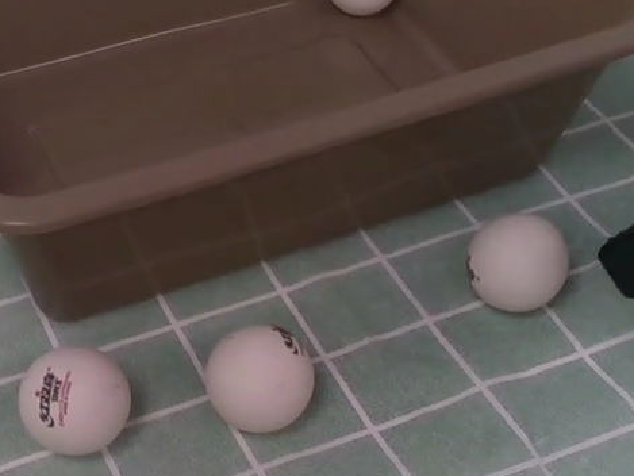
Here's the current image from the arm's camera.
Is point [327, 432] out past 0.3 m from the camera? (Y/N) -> Y
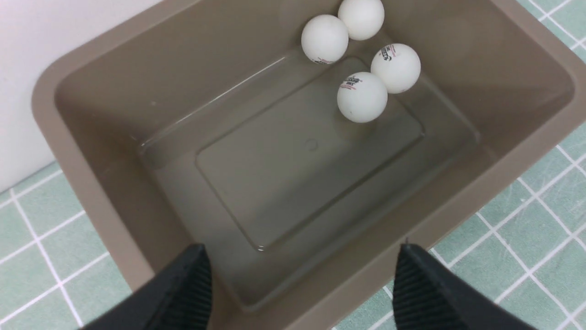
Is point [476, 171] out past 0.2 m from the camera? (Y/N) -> Y
